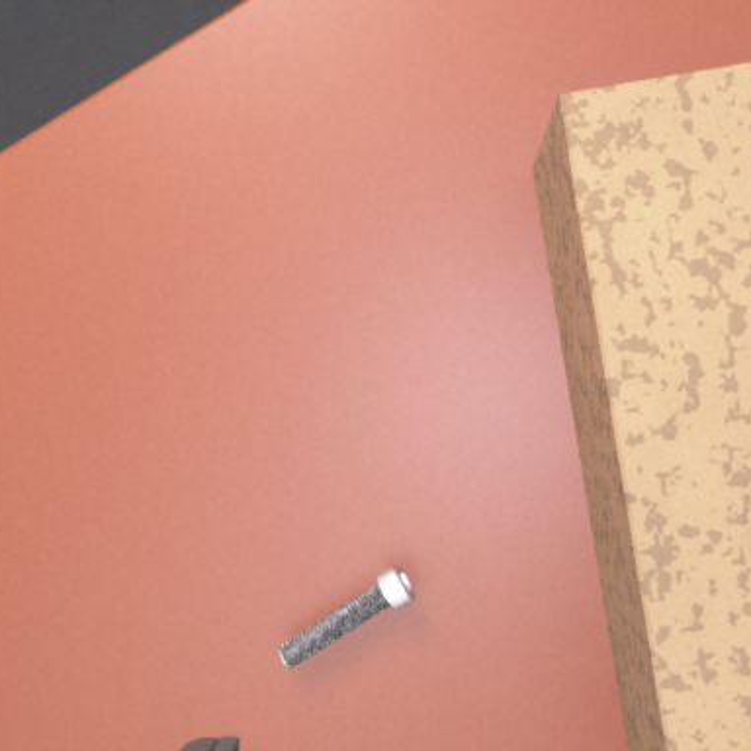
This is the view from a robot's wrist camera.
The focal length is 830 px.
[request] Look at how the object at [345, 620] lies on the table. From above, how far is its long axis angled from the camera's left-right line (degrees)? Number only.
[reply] 32
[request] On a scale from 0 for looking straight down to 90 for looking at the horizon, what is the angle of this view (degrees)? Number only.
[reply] 6
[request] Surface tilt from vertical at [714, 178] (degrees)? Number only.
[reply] 90
